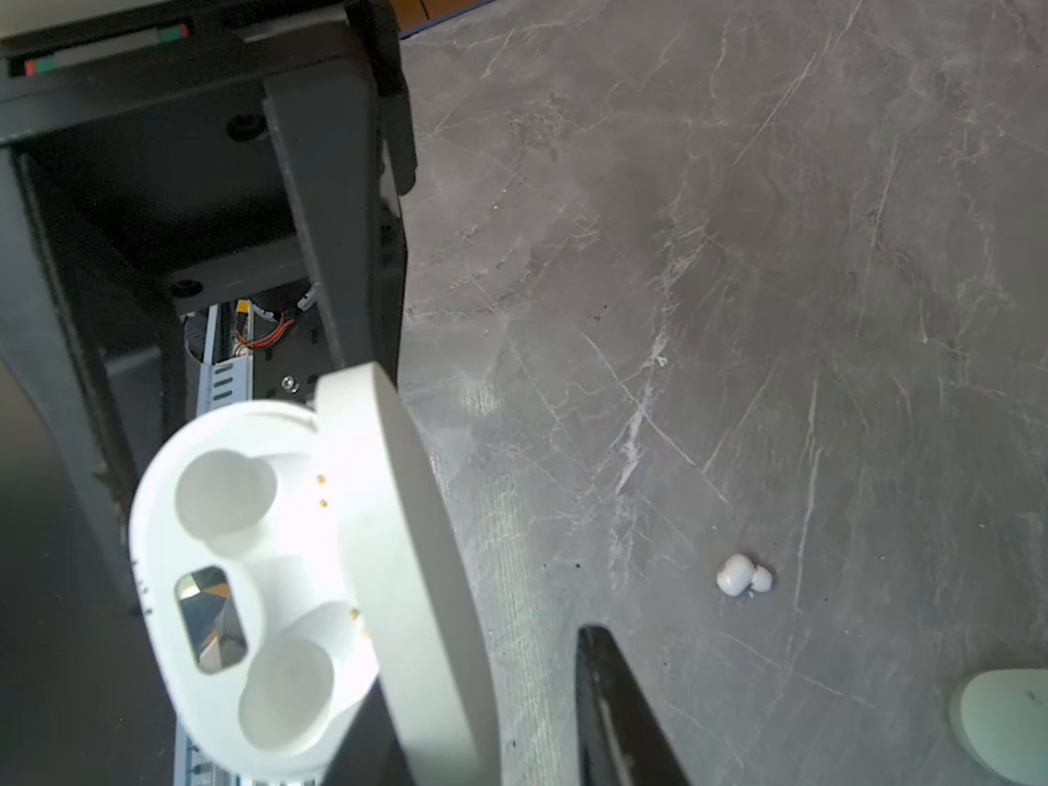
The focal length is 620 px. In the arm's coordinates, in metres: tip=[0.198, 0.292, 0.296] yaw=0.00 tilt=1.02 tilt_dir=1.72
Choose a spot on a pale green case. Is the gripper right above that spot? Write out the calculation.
Pale green case: pixel (1043, 725)
Going straight down, the gripper lands at: (497, 657)
Error right in the image ≈ 0.174 m
Error up in the image ≈ -0.018 m
Image right, in the arm's axes = (cos(yaw), sin(yaw)) = (cos(0.00), sin(0.00)) = (1.000, 0.000)
Image up, in the arm's axes = (-sin(yaw), cos(yaw)) = (0.000, 1.000)
Move = error right * image right + error up * image up = 0.174 * (1.000, 0.000) + (-0.018) * (0.000, 1.000) = (0.174, -0.018) m
Goal = tip + move = (0.198, 0.292) + (0.174, -0.018) = (0.372, 0.274) m
Distance to move = sqrt(0.174^2 + (-0.018)^2) = 0.175 m
Lined up (within 0.02 m)? 0.175 >= 0.02, so no
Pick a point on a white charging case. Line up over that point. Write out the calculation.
White charging case: pixel (253, 591)
Going straight down, the gripper lands at: (497, 657)
Error right in the image ≈ -0.031 m
Error up in the image ≈ 0.008 m
Image right, in the arm's axes = (cos(yaw), sin(yaw)) = (cos(0.00), sin(0.00)) = (1.000, 0.000)
Image up, in the arm's axes = (-sin(yaw), cos(yaw)) = (0.000, 1.000)
Move = error right * image right + error up * image up = -0.031 * (1.000, 0.000) + 0.008 * (0.000, 1.000) = (-0.031, 0.008) m
Goal = tip + move = (0.198, 0.292) + (-0.031, 0.008) = (0.167, 0.300) m
Distance to move = sqrt((-0.031)^2 + 0.008^2) = 0.032 m
Already lined up (within 0.02 m)? 0.032 >= 0.02, so no
